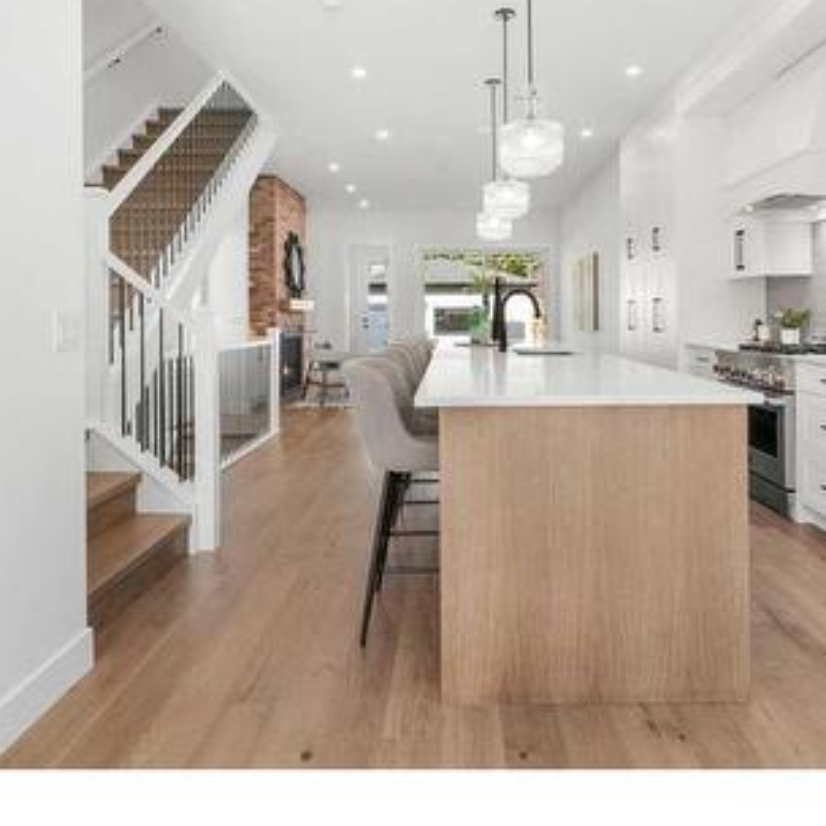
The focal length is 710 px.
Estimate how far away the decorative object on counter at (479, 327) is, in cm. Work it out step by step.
Edge pixels: (480, 305), (479, 345)
Real span: about 29.0 cm
Apparent span = sqrt((480 - 479)^2 + (345 - 305)^2) = 40 px
Depth = focal length * real span / apparent span = 710 * 29.0 / 40 = 514.8 cm
